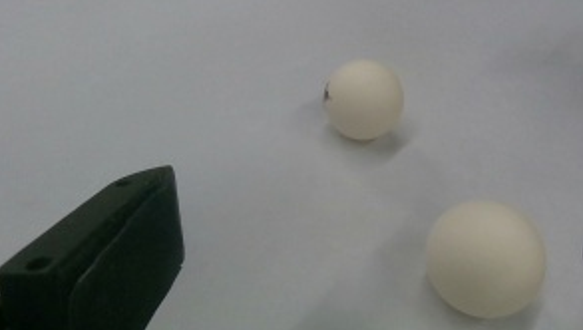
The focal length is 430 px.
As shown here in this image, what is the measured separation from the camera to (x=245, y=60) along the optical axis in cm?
27.8

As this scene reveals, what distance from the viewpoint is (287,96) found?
250mm

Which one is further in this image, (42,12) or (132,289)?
(42,12)

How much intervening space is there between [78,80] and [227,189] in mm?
122

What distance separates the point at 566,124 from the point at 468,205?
145 millimetres

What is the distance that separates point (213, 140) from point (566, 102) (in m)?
0.22

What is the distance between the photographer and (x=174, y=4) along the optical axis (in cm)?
33.0

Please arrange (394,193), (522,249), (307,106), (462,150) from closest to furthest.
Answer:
(522,249)
(394,193)
(462,150)
(307,106)

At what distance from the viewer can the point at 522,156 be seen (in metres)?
0.22

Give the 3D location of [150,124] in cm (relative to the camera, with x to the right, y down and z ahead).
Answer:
(-7.1, -2.1, 22.8)

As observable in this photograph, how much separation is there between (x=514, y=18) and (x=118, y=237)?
1.244 ft

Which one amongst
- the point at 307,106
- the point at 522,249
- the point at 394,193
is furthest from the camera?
the point at 307,106

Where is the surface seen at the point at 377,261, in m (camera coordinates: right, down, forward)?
(0.034, 0.038, 0.168)

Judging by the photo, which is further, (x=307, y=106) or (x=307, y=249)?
(x=307, y=106)

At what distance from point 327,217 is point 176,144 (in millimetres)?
85

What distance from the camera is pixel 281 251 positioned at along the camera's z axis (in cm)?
17.2

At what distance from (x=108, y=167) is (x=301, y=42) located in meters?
0.16

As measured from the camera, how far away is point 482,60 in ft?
0.96

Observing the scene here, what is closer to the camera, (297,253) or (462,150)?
(297,253)

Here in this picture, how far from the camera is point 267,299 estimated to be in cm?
15.6

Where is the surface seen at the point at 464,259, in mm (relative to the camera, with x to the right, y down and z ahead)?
(56, 31, 135)

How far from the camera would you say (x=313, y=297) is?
0.16m

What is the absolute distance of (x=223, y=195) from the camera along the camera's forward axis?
193mm
